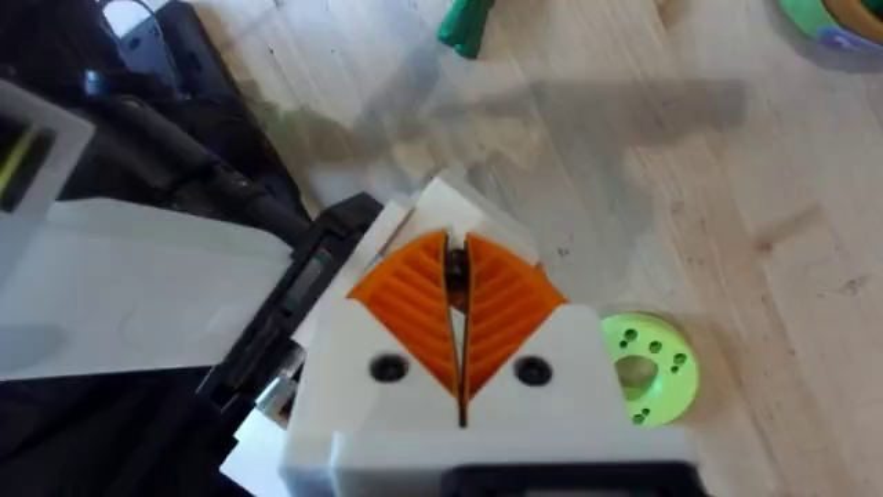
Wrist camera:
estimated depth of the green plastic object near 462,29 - 332 millimetres
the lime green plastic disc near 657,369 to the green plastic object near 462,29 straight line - 275 millimetres
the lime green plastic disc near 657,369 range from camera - 368 millimetres
